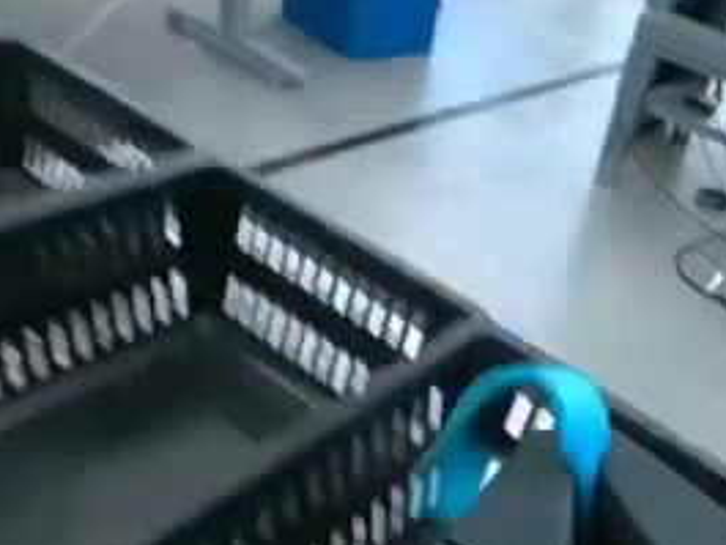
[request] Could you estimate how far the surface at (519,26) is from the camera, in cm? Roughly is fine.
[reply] Roughly 392 centimeters.
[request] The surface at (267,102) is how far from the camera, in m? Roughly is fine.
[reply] Roughly 2.87 meters.
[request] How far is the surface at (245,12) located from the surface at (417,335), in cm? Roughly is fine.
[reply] Roughly 303 centimeters.
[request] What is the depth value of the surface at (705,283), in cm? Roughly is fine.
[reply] Roughly 231 centimeters.
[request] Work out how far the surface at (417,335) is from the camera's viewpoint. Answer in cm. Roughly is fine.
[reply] Roughly 25 centimeters.
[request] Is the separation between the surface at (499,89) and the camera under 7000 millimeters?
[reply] Yep.
